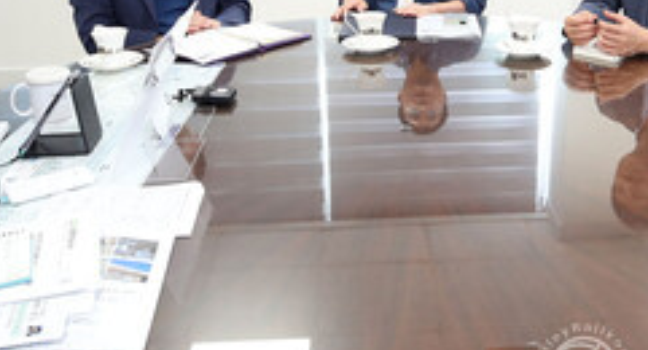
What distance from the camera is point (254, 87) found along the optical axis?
1.99m

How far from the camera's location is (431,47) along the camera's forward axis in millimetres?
2313

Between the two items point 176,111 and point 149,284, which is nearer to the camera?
point 149,284

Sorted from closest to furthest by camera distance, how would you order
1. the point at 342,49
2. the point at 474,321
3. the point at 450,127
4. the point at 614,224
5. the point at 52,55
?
the point at 474,321 → the point at 614,224 → the point at 450,127 → the point at 342,49 → the point at 52,55

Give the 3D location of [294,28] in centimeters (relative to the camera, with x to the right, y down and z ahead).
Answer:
(-9, -45, 258)

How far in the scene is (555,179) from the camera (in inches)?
54.2

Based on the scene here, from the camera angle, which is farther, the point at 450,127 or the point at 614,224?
the point at 450,127

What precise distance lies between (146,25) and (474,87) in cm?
132

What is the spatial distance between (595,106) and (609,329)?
874mm

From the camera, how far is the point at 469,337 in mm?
970

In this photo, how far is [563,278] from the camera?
1074 mm

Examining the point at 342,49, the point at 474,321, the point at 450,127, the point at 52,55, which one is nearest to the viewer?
the point at 474,321

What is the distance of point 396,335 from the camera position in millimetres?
980

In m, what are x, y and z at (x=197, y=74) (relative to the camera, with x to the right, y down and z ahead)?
(-0.31, -0.25, 2.11)

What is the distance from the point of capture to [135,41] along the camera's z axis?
2.70 meters

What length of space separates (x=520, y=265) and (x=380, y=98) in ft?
2.70

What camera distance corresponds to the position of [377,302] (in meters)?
1.05

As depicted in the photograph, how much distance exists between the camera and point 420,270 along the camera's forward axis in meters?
1.11

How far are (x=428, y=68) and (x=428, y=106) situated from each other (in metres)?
0.33

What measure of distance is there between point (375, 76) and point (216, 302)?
3.56 ft

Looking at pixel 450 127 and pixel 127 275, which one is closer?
pixel 127 275

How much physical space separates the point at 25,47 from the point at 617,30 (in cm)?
330

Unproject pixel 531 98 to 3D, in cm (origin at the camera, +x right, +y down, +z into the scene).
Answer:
(45, -17, 182)
